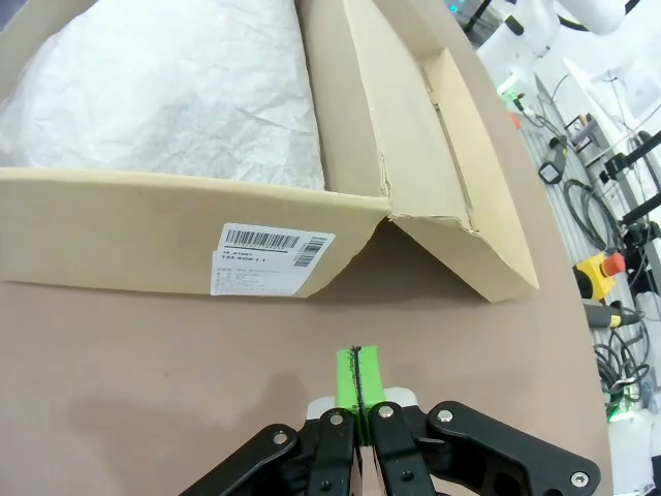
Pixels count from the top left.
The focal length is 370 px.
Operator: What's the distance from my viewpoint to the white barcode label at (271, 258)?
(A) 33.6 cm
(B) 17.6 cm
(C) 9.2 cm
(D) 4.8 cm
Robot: B
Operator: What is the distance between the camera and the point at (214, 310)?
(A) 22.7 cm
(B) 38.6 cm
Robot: A
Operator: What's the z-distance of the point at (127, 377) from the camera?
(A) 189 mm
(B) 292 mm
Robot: A
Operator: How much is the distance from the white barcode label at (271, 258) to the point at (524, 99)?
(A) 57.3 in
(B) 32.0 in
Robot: B
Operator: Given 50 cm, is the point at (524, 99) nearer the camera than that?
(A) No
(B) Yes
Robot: A
